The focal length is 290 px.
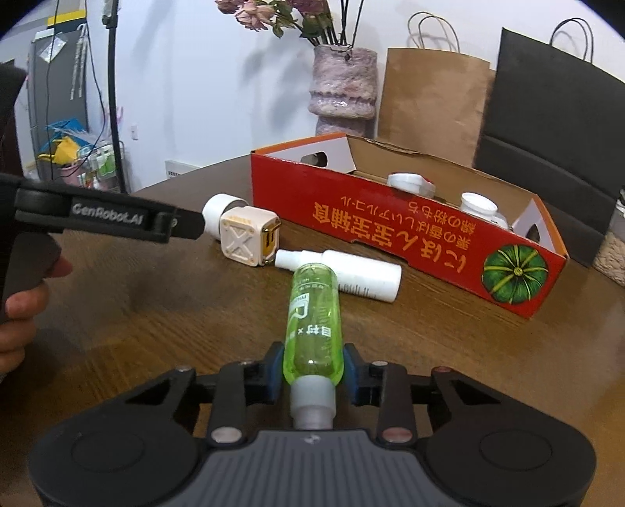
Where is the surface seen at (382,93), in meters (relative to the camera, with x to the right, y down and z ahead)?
(0.137, -0.377, 0.480)

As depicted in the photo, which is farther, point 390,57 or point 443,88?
point 390,57

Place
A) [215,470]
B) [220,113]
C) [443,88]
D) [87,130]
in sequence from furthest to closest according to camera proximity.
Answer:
[87,130] → [220,113] → [443,88] → [215,470]

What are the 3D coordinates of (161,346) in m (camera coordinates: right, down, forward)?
(-0.102, 0.043, 0.172)

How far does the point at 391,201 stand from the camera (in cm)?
23.5

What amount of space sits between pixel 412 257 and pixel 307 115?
1.852 ft

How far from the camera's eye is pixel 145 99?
1.013 meters

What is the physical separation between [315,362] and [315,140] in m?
0.353

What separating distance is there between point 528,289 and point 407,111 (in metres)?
0.409

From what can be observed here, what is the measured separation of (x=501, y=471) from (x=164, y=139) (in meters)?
1.406

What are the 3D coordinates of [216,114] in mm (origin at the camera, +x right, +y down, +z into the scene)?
(-324, -560, 813)

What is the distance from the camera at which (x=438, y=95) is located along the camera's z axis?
39.8cm

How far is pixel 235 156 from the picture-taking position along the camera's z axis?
861 millimetres

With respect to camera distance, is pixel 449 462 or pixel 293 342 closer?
pixel 449 462

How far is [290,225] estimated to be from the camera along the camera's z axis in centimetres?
31.2

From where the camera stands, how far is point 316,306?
0.508ft

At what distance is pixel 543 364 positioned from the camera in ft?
0.570

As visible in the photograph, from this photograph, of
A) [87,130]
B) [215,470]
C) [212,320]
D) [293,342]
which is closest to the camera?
[215,470]

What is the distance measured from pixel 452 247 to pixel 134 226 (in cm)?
23.0

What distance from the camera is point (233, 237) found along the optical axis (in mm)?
238

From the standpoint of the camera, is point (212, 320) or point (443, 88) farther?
point (443, 88)

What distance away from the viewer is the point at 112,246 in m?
0.265

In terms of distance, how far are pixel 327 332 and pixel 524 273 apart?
0.596 feet
